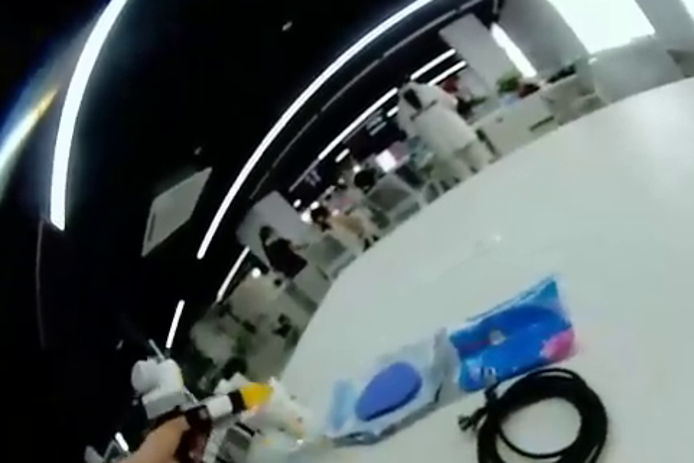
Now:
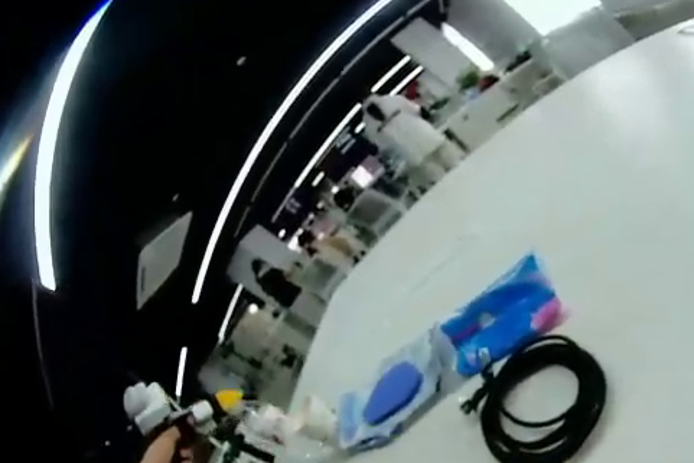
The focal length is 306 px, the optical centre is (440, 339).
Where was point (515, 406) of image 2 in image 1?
[514, 432]
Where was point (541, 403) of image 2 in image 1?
[541, 434]
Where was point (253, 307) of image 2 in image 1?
[256, 272]
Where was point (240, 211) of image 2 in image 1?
[259, 175]
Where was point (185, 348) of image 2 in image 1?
[182, 301]
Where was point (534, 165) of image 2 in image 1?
[566, 184]
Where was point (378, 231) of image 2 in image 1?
[394, 218]
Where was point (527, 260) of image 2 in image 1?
[548, 285]
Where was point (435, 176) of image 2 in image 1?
[460, 174]
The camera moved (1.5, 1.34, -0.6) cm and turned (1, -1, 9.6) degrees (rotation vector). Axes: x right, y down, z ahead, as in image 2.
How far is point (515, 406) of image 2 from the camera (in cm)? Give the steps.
Match in image 1: (514, 432)
Lens distortion: small
With the camera's turn undone = (514, 432) rotated by (-1, 1, -9.6) degrees = (535, 424)
Shift in x = 535 - 515 = 20 px
Pixels from centre = 535 - 440 = 95 px
Depth = (focal length * move right - pixels from centre * move ahead) / shift = (306 * 1.5 - 95 * (-0.6)) / 20 = (459 - (-57)) / 20 = 516 / 20 = 25.8 cm
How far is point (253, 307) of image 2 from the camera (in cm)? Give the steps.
Match in image 1: (256, 272)
Lens distortion: too large to triangulate
Depth ≈ 459.2 cm
